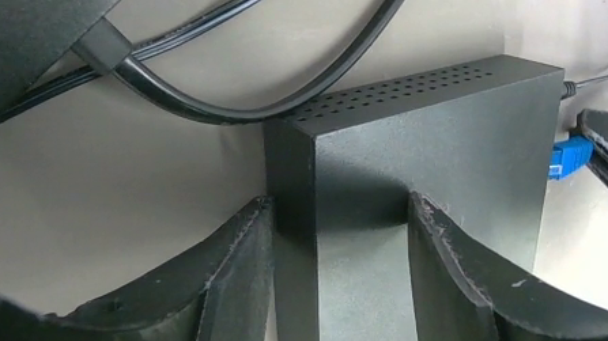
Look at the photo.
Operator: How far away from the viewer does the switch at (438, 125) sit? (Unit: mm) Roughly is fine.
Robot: 144 mm
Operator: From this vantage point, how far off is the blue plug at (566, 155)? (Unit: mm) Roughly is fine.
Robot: 208 mm
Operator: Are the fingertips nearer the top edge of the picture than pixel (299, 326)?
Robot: Yes
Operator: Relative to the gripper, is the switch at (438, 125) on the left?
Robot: No
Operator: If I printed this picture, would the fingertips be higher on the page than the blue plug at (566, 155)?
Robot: No
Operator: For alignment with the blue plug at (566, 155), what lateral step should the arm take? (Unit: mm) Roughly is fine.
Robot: Right 89 mm
